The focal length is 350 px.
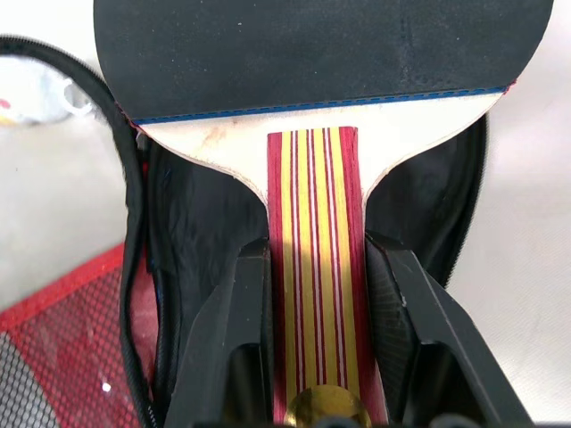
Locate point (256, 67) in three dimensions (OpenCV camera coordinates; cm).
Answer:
(-0.8, -4.6, 10.9)

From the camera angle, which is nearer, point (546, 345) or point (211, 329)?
point (211, 329)

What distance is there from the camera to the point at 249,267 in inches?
3.08

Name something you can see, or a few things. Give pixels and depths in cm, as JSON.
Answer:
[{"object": "table tennis paddle", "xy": [322, 45], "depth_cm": 10.7}]

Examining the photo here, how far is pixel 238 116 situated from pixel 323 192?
0.040 meters

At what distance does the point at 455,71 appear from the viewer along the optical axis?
0.103m

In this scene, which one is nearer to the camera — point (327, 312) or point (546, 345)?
point (327, 312)

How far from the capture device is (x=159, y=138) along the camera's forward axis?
114mm

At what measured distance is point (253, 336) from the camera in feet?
0.196

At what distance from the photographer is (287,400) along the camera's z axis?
3.04 inches

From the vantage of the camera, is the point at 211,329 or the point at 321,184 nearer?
the point at 211,329

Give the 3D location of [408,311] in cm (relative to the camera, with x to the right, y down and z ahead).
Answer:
(2.3, 1.8, 6.4)

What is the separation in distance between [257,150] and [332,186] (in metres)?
0.028

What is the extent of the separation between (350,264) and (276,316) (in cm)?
2.2

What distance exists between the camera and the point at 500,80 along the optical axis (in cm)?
10.2

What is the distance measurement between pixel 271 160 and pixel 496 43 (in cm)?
7.5

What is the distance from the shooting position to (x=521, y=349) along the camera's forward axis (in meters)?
0.146

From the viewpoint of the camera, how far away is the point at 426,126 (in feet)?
0.341
